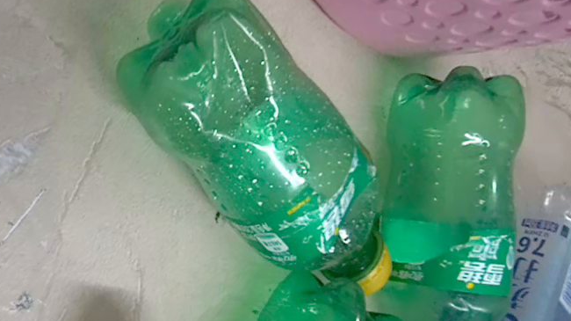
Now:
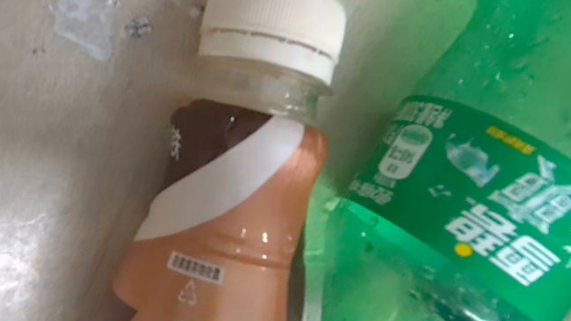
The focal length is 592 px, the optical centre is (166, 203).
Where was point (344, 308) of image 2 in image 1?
out of view
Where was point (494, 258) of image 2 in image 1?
out of view
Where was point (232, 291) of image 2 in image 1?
out of view
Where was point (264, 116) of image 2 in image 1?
out of view
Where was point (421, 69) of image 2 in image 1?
out of view
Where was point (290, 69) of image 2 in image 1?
out of view
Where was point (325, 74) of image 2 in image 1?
out of view
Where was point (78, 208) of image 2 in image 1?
out of view
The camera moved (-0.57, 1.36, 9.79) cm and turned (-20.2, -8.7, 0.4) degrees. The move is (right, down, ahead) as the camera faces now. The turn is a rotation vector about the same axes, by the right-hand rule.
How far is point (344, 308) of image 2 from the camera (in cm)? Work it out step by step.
In image 1: out of view, so can't triangulate
Depth by eye ≈ 15.5 cm
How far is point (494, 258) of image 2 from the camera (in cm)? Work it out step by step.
In image 1: out of view, so can't triangulate
Depth by eye ≈ 13.1 cm
